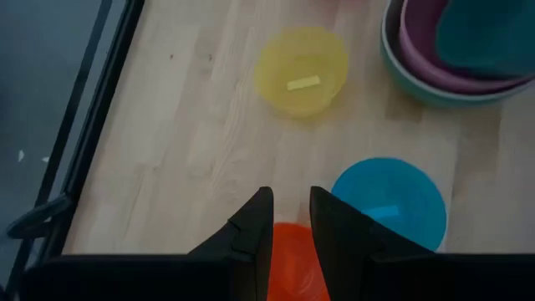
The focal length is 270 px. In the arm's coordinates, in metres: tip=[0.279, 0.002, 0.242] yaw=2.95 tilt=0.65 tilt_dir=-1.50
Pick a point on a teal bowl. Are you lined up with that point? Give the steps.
Teal bowl: pixel (433, 96)
Spot straight below the gripper: (317, 221)
Gap right in the image ≈ 0.129 m
Gap up in the image ≈ 0.122 m
Image right, in the arm's axes = (cos(yaw), sin(yaw)) = (cos(2.95), sin(2.95)) = (-0.982, 0.190)
Image up, in the arm's axes = (-sin(yaw), cos(yaw)) = (-0.190, -0.982)
Move = gap right · image right + gap up · image up = 0.129 · (-0.982, 0.190) + 0.122 · (-0.190, -0.982) = (-0.150, -0.095) m
New position = tip + move = (0.279, 0.002) + (-0.150, -0.095) = (0.129, -0.093) m
Length of the move = √((-0.150)² + (-0.095)²) = 0.178 m
Lined up (within 0.02 m)? 0.178 ≥ 0.02, so no
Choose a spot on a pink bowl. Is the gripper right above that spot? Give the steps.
Pink bowl: pixel (413, 13)
Spot straight below the gripper: (317, 221)
Gap right in the image ≈ 0.115 m
Gap up in the image ≈ 0.206 m
Image right, in the arm's axes = (cos(yaw), sin(yaw)) = (cos(2.95), sin(2.95)) = (-0.982, 0.190)
Image up, in the arm's axes = (-sin(yaw), cos(yaw)) = (-0.190, -0.982)
Move = gap right · image right + gap up · image up = 0.115 · (-0.982, 0.190) + 0.206 · (-0.190, -0.982) = (-0.152, -0.180) m
New position = tip + move = (0.279, 0.002) + (-0.152, -0.180) = (0.127, -0.178) m
Length of the move = √((-0.152)² + (-0.180)²) = 0.236 m
Lined up (within 0.02 m)? 0.236 ≥ 0.02, so no
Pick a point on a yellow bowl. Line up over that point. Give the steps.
Yellow bowl: pixel (302, 67)
Spot straight below the gripper: (317, 221)
Gap right in the image ≈ -0.010 m
Gap up in the image ≈ 0.213 m
Image right, in the arm's axes = (cos(yaw), sin(yaw)) = (cos(2.95), sin(2.95)) = (-0.982, 0.190)
Image up, in the arm's axes = (-sin(yaw), cos(yaw)) = (-0.190, -0.982)
Move = gap right · image right + gap up · image up = -0.010 · (-0.982, 0.190) + 0.213 · (-0.190, -0.982) = (-0.031, -0.211) m
New position = tip + move = (0.279, 0.002) + (-0.031, -0.211) = (0.248, -0.209) m
Length of the move = √((-0.031)² + (-0.211)²) = 0.213 m
Lined up before moving (within 0.02 m)? 0.213 ≥ 0.02, so no
